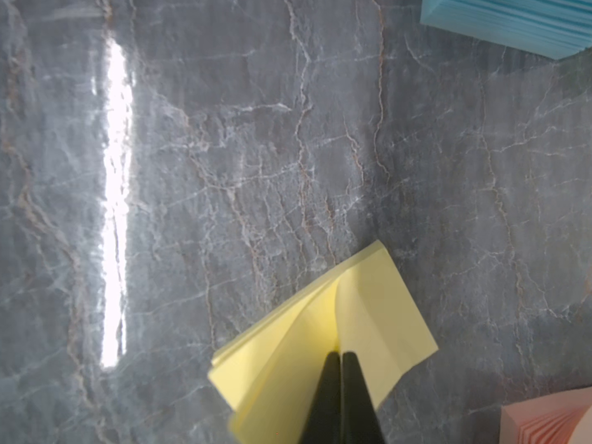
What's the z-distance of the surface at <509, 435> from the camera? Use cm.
Approximately 13.4 cm.
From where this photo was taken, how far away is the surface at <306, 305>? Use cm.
It's 11.0 cm away.
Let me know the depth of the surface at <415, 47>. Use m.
The camera is 0.110 m from the surface at <415, 47>.
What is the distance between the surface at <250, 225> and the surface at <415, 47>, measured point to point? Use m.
~0.097 m
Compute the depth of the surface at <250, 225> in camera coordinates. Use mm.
Maybe 111 mm.
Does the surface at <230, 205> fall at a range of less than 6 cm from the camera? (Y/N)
N
